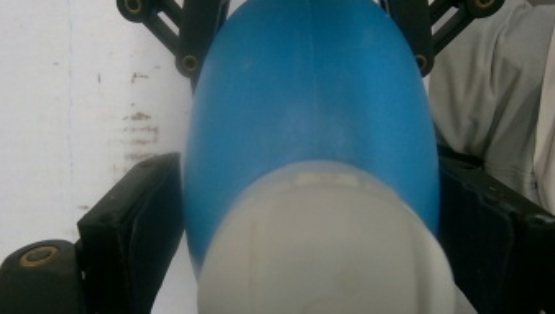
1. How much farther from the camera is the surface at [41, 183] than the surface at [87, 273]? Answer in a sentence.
The surface at [41, 183] is 8.9 inches farther back.
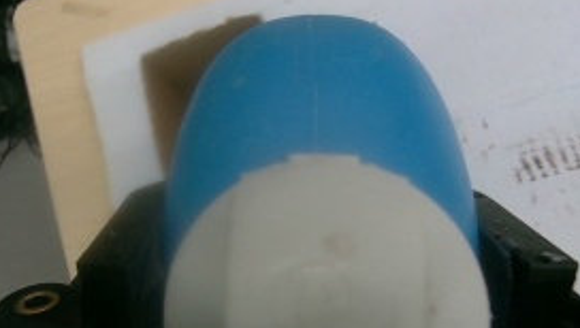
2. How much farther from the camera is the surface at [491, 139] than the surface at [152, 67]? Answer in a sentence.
The surface at [491, 139] is 4.4 inches farther back.
